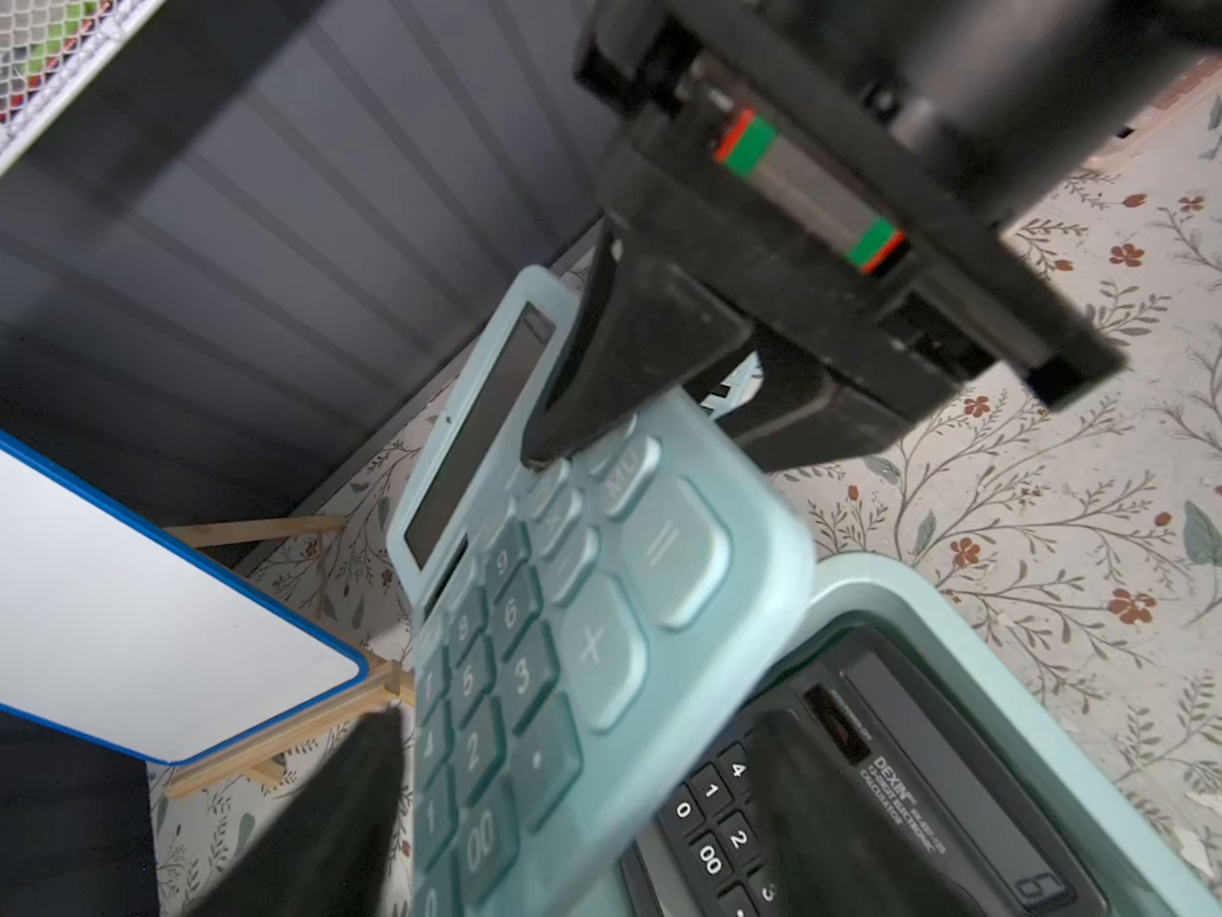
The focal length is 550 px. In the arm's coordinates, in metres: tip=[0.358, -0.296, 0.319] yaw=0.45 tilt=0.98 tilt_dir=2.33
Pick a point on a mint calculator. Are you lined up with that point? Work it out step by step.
Mint calculator: pixel (594, 616)
Where the gripper would land if lowered straight down: (569, 738)
Offset right in the picture ≈ 0.007 m
Offset up in the picture ≈ 0.018 m
Picture right, in the arm's axes = (cos(yaw), sin(yaw)) = (cos(0.45), sin(0.45)) = (0.900, 0.435)
Picture up, in the arm's axes = (-sin(yaw), cos(yaw)) = (-0.435, 0.900)
Move = offset right × picture right + offset up × picture up = 0.007 × (0.900, 0.435) + 0.018 × (-0.435, 0.900) = (-0.002, 0.019) m
New position = tip + move = (0.358, -0.296) + (-0.002, 0.019) = (0.356, -0.277) m
Length of the move = √((-0.002)² + 0.019²) = 0.019 m
Lined up (within 0.02 m)? 0.019 < 0.02, so yes
